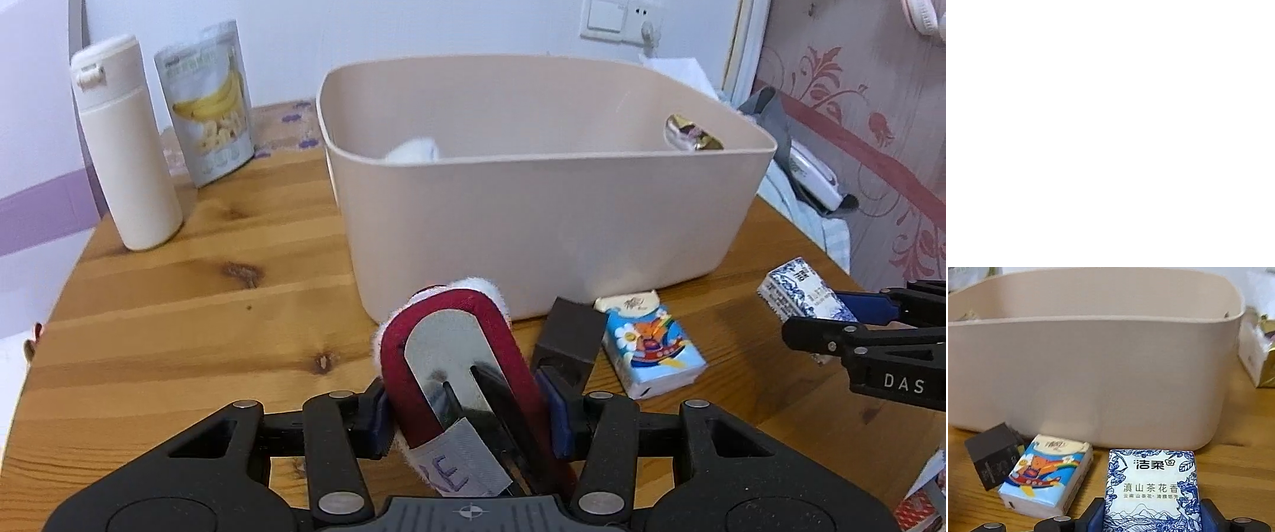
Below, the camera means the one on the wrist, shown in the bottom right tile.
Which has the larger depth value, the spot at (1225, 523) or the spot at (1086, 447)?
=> spot at (1086, 447)
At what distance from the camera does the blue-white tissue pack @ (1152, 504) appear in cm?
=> 13.0
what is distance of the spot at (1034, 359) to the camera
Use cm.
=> 21.5
